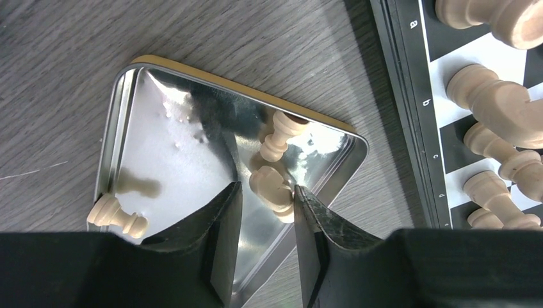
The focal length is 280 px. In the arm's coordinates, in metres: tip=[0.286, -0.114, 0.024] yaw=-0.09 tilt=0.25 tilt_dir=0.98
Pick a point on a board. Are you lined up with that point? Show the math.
Board: pixel (410, 96)
Spot straight below the gripper: (265, 188)
Error right in the picture ≈ 0.057 m
Error up in the picture ≈ 0.056 m
Picture right, in the arm's axes = (cos(yaw), sin(yaw)) = (cos(-0.09), sin(-0.09)) = (0.996, -0.090)
Picture up, in the arm's axes = (-sin(yaw), cos(yaw)) = (0.090, 0.996)
Move = error right × picture right + error up × picture up = 0.057 × (0.996, -0.090) + 0.056 × (0.090, 0.996) = (0.062, 0.051) m
New position = tip + move = (0.286, -0.114) + (0.062, 0.051) = (0.348, -0.063) m
Length of the move = √(0.062² + 0.051²) = 0.080 m
Lined up (within 0.02 m)? 0.080 ≥ 0.02, so no
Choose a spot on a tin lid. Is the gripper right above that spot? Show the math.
Tin lid: pixel (160, 142)
Spot straight below the gripper: (265, 188)
Error right in the picture ≈ -0.051 m
Error up in the picture ≈ 0.029 m
Picture right, in the arm's axes = (cos(yaw), sin(yaw)) = (cos(-0.09), sin(-0.09)) = (0.996, -0.090)
Picture up, in the arm's axes = (-sin(yaw), cos(yaw)) = (0.090, 0.996)
Move = error right × picture right + error up × picture up = -0.051 × (0.996, -0.090) + 0.029 × (0.090, 0.996) = (-0.048, 0.033) m
New position = tip + move = (0.286, -0.114) + (-0.048, 0.033) = (0.238, -0.081) m
Length of the move = √((-0.048)² + 0.033²) = 0.058 m
Lined up (within 0.02 m)? 0.058 ≥ 0.02, so no
